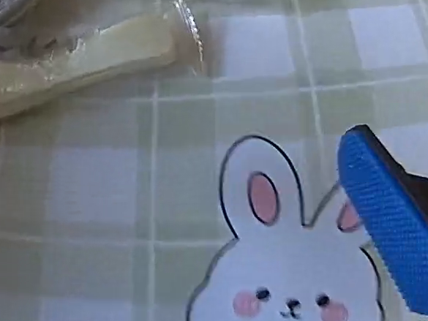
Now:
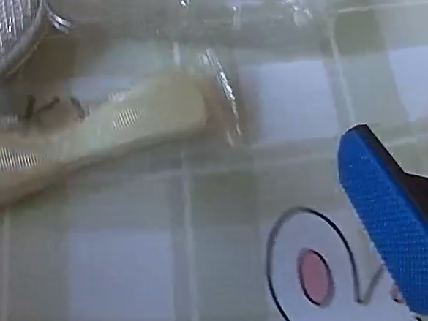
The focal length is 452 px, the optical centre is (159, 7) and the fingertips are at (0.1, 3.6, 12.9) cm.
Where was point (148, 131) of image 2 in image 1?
[125, 60]
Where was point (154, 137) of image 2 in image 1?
[130, 66]
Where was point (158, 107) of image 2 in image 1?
[135, 42]
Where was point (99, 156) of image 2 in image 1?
[83, 80]
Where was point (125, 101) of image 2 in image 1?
[108, 36]
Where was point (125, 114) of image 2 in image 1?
[108, 47]
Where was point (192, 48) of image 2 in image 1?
out of view
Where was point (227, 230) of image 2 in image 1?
[186, 150]
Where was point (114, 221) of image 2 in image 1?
[91, 136]
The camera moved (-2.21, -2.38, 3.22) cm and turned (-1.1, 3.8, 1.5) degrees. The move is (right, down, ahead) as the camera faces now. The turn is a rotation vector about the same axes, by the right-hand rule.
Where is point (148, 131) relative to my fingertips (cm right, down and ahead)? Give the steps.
Match in image 1: (125, 60)
Lens distortion: small
Without the rotation = (125, 60) rotated by (1.1, -3.8, -1.5) degrees = (96, 53)
Disparity in y = 53 - 131 = -78 px
Pixels from centre = 53 - 7 = 46 px
Depth = (focal length * move down - pixels from centre * move ahead) / disparity = (452 * (-2.38) - 46 * 3.22) / (-78) = (-1075.76 - 148.12) / (-78) = -1223.88 / (-78) = 15.7 cm
Right of the camera = (x - centre x) * depth / focal length = (148 - 159) * 15.7 / 452 = -0.4 cm
Down from the camera = (y - centre y) * depth / focal length = (131 - 7) * 15.7 / 452 = 4.3 cm
Offset = (right, down, depth) - fingertips = (-0.4, 4.3, 15.7) - (0.1, 3.6, 12.9) = (-0.5, 0.7, 2.8) cm
Would the fingertips close on that exact spot? no
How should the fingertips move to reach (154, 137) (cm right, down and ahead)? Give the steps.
Match in image 1: (130, 66)
Lens distortion: small
Without the rotation = (130, 66) rotated by (1.1, -3.8, -1.5) degrees = (101, 59)
Disparity in y = 59 - 137 = -78 px
Pixels from centre = 59 - 7 = 52 px
Depth = (focal length * move down - pixels from centre * move ahead) / disparity = (452 * (-2.38) - 52 * 3.22) / (-78) = (-1075.76 - 167.44) / (-78) = -1243.2 / (-78) = 15.9 cm
Right of the camera: about -0.2 cm
Down from the camera: about 4.8 cm
Offset = (right, down, depth) - fingertips = (-0.2, 4.8, 15.9) - (0.1, 3.6, 12.9) = (-0.3, 1.2, 3.0) cm
Would the fingertips close on that exact spot? no
